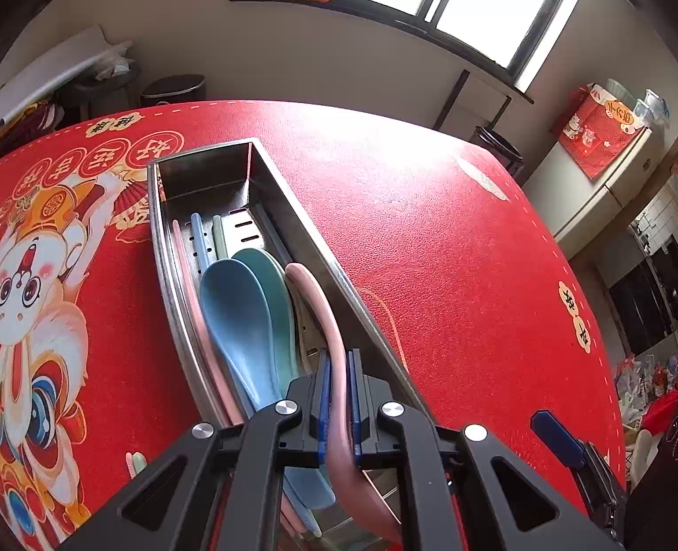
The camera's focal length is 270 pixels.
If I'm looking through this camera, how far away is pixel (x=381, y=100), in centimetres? Roughly 102.7 cm.
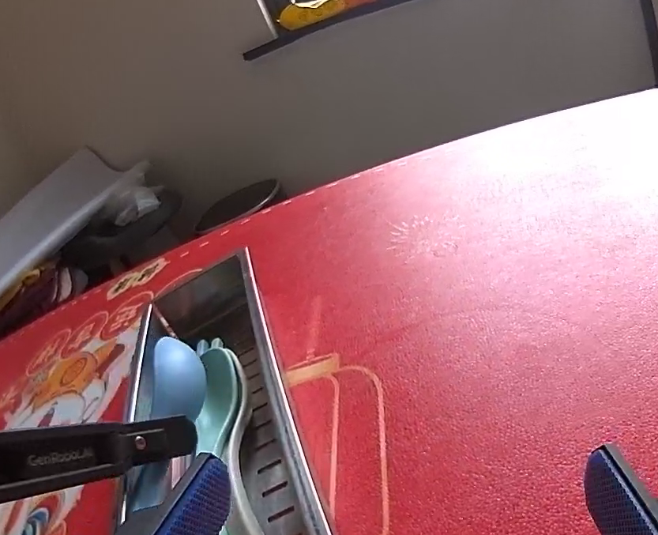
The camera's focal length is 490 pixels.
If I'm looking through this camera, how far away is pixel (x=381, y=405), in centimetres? Roughly 23.4 cm.
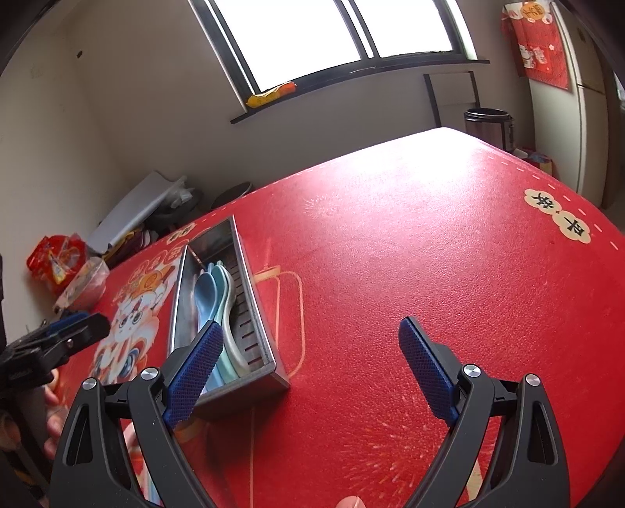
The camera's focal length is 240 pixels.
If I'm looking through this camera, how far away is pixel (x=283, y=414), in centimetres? Roughly 14.5 cm.
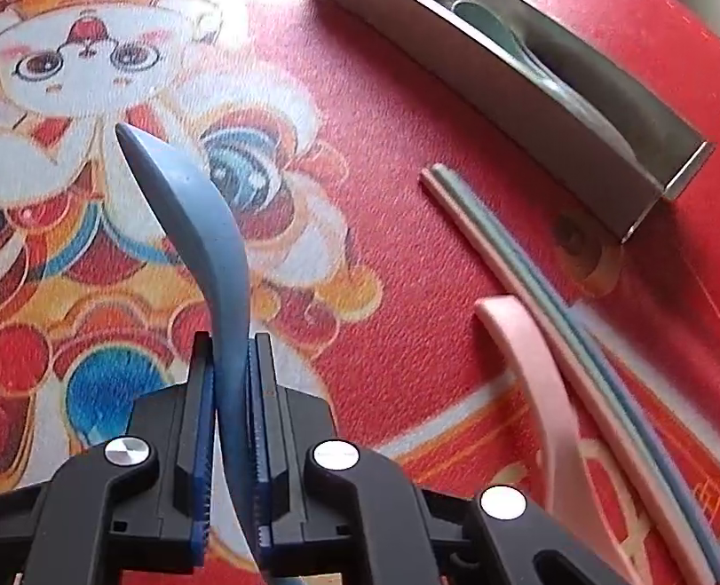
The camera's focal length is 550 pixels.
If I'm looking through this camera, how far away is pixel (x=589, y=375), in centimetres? Roughly 20.2 cm.
